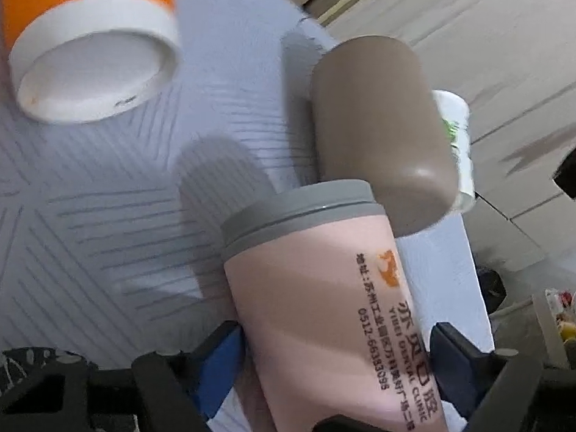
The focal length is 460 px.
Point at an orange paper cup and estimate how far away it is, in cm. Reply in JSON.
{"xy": [84, 1], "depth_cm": 10.4}
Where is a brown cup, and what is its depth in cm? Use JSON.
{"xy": [383, 123], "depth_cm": 22.4}
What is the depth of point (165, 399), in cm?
7.8
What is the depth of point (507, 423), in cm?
6.9
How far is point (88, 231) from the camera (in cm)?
13.8
